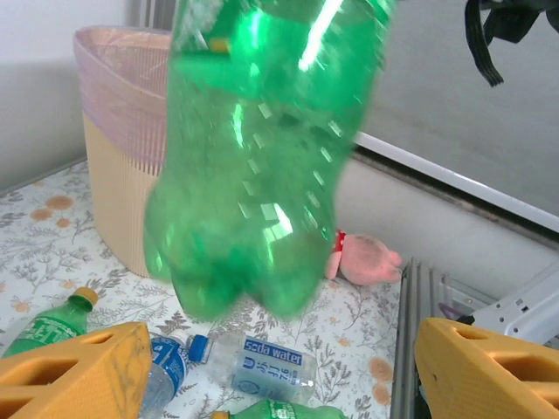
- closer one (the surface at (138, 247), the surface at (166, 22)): The surface at (138, 247).
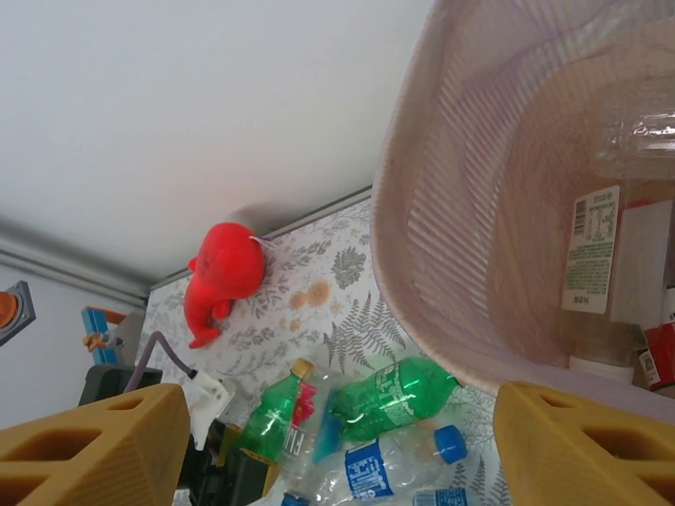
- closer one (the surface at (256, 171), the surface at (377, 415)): The surface at (377, 415).
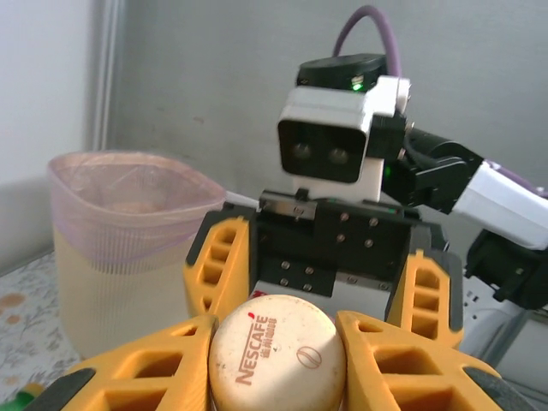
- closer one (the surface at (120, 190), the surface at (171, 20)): The surface at (120, 190).
